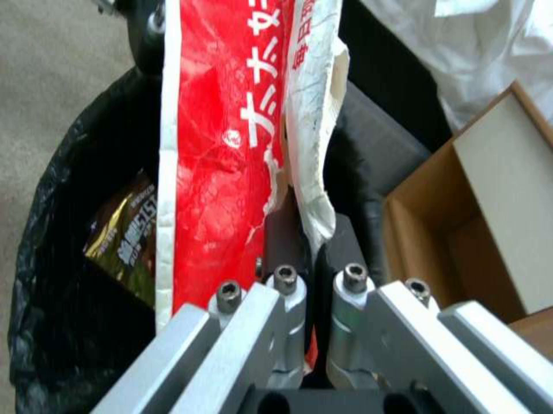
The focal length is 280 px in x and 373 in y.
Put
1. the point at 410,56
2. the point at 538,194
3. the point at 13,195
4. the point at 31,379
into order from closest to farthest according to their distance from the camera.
1. the point at 31,379
2. the point at 13,195
3. the point at 538,194
4. the point at 410,56

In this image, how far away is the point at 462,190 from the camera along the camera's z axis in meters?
0.88

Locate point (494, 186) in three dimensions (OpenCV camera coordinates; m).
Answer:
(0.501, -0.038, 0.642)

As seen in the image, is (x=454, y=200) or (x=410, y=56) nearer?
(x=410, y=56)

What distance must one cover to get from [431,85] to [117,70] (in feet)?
2.58

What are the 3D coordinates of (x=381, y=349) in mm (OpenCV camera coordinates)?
(30, 31, 81)

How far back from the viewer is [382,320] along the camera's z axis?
0.260ft

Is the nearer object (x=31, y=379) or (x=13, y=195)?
(x=31, y=379)

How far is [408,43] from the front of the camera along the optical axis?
26.04 inches

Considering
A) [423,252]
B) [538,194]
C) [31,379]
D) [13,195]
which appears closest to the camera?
[31,379]

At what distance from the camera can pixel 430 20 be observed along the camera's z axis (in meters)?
0.61

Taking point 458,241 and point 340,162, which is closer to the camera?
point 340,162

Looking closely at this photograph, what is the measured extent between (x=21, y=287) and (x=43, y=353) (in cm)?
3.9

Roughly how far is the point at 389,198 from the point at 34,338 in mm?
894

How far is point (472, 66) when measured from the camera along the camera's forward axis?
641 mm

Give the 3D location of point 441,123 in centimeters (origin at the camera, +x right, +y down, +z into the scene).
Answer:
(50.5, -19.7, 85.7)

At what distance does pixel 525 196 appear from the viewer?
584 mm

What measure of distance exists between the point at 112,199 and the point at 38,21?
0.45 m

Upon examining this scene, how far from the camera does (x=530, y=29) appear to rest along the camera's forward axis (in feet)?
2.17

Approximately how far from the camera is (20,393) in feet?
0.60

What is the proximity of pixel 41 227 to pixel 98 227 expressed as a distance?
0.05m

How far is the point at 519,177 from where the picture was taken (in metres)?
0.60

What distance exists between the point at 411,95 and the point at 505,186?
297 millimetres
